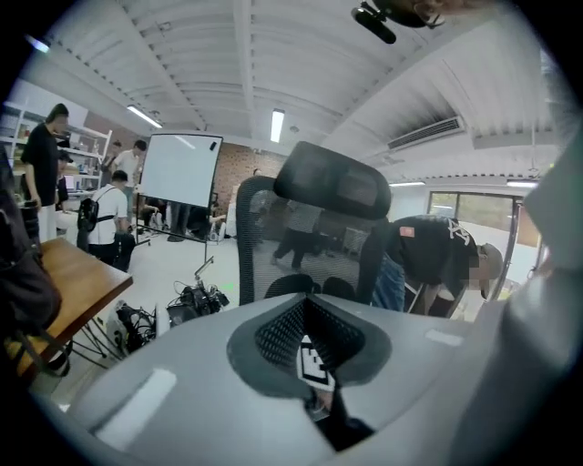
Pixel 306,300 lies at roughly 9.9cm from the camera.
